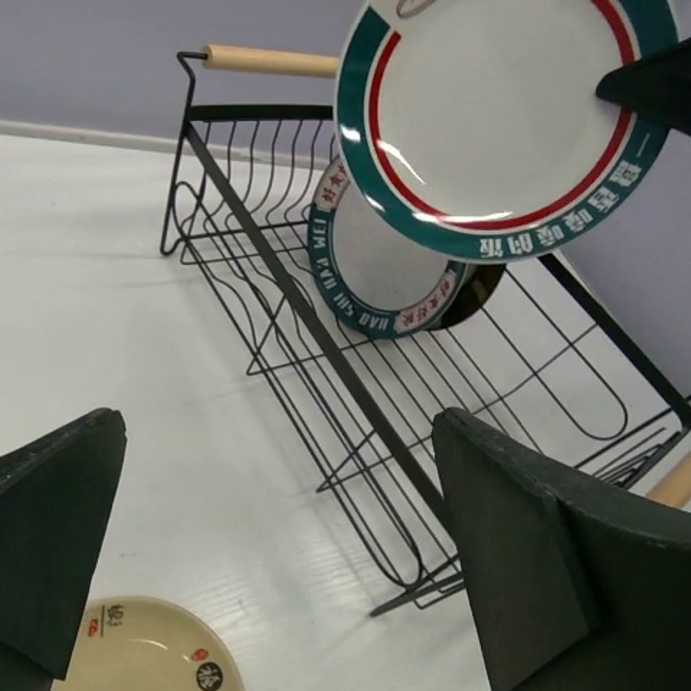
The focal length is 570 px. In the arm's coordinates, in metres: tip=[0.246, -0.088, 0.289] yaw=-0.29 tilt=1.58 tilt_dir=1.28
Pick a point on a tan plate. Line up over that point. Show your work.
Tan plate: pixel (138, 644)
Going straight down, the gripper lands at: (133, 644)
Offset right in the image ≈ 0.003 m
Offset up in the image ≈ 0.001 m
Image right, in the arm's axes = (cos(yaw), sin(yaw)) = (cos(-0.29), sin(-0.29)) = (0.958, -0.286)
Image up, in the arm's axes = (-sin(yaw), cos(yaw)) = (0.286, 0.958)
Move = offset right × image right + offset up × image up = 0.003 × (0.958, -0.286) + 0.001 × (0.286, 0.958) = (0.003, 0.000) m
New position = tip + move = (0.246, -0.088) + (0.003, 0.000) = (0.249, -0.088) m
Distance to move = √(0.003² + 0.000²) = 0.003 m
Lined up to begin with (within 0.02 m)? 0.003 < 0.02, so yes
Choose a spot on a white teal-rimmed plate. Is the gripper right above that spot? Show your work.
White teal-rimmed plate: pixel (484, 147)
Going straight down, the gripper lands at: (133, 644)
Offset right in the image ≈ 0.150 m
Offset up in the image ≈ 0.266 m
Image right, in the arm's axes = (cos(yaw), sin(yaw)) = (cos(-0.29), sin(-0.29)) = (0.958, -0.286)
Image up, in the arm's axes = (-sin(yaw), cos(yaw)) = (0.286, 0.958)
Move = offset right × image right + offset up × image up = 0.150 × (0.958, -0.286) + 0.266 × (0.286, 0.958) = (0.220, 0.212) m
New position = tip + move = (0.246, -0.088) + (0.220, 0.212) = (0.466, 0.124) m
Distance to move = √(0.220² + 0.212²) = 0.306 m
Lined up (within 0.02 m)? 0.306 ≥ 0.02, so no
